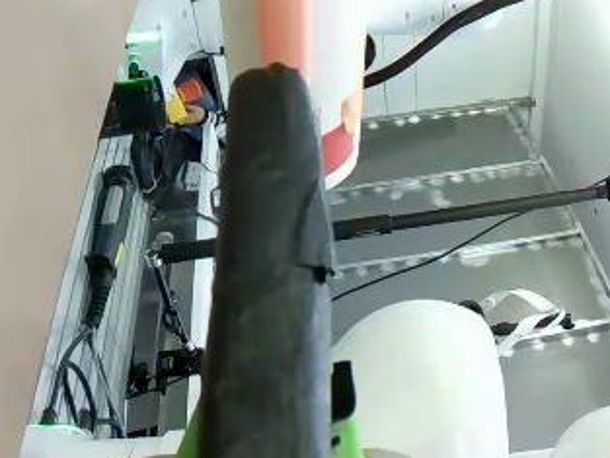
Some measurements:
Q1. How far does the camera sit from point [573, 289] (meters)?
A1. Roughly 3.528 m from the viewpoint.

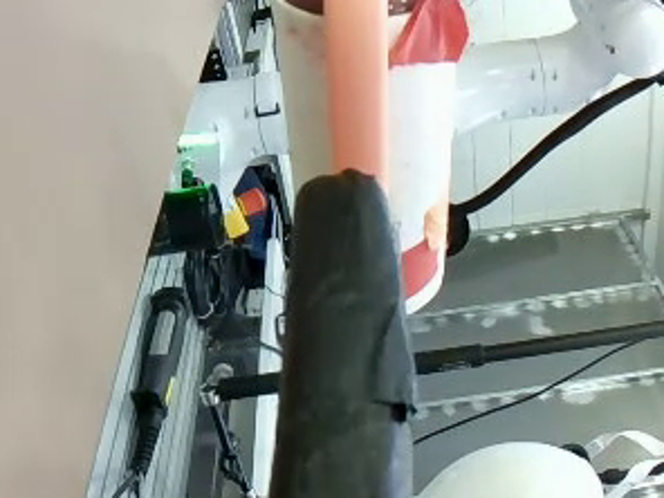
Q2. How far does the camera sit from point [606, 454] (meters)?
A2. Roughly 1.668 m from the viewpoint.

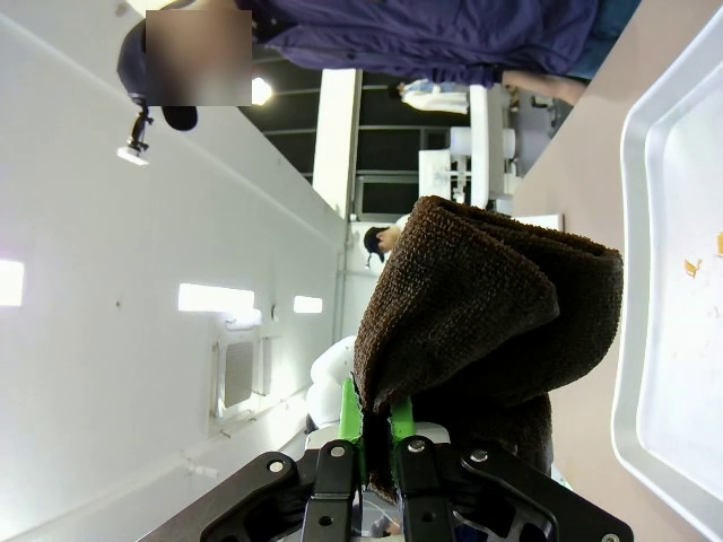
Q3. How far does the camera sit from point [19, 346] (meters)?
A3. Roughly 1.231 m from the viewpoint.

